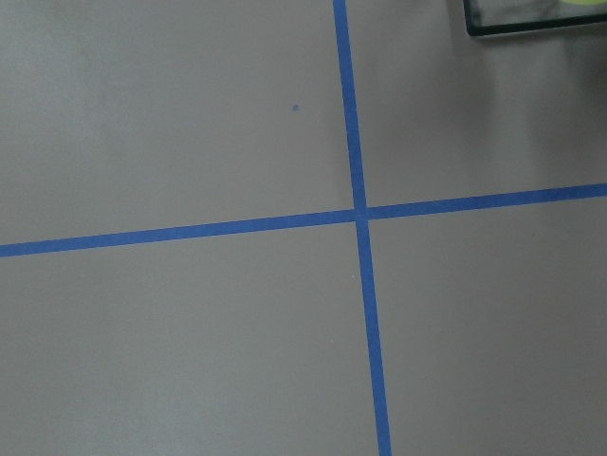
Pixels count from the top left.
Q1. Find the distance between point 59,144 and point 597,165. Answer in centimeters. Reply in plain English.
A1. My estimate is 43.4 cm.

Q2. Quick one: depth of point 597,165, in centimeters? Reply in plain English.
A2. It's roughly 33.8 cm from the lens.

Q3. What's the depth of point 260,39 in this frame, in centimeters? Reply in plain English.
A3. Estimated at 35.6 cm.

Q4. how far point 260,39 from point 216,179
Answer in centimeters. Reply in plain English.
A4. Estimated: 11.8 cm.

Q5. What's the range from the camera to point 363,429, in centimeters? Reply in plain English.
A5. Somewhere near 35.3 cm.

